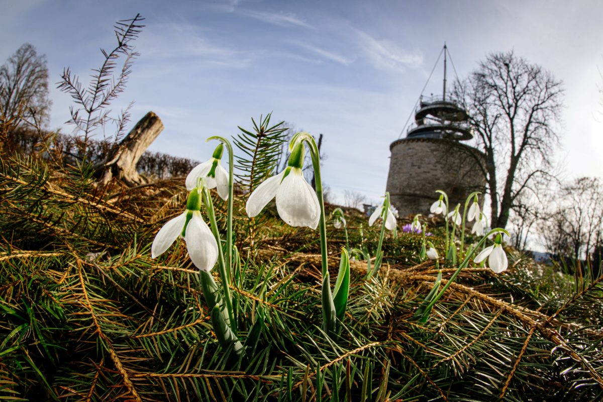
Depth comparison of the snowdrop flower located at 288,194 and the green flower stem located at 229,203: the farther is the green flower stem.
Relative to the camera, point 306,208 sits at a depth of 166 mm.
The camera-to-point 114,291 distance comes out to 237 mm.
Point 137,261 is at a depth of 227 mm.
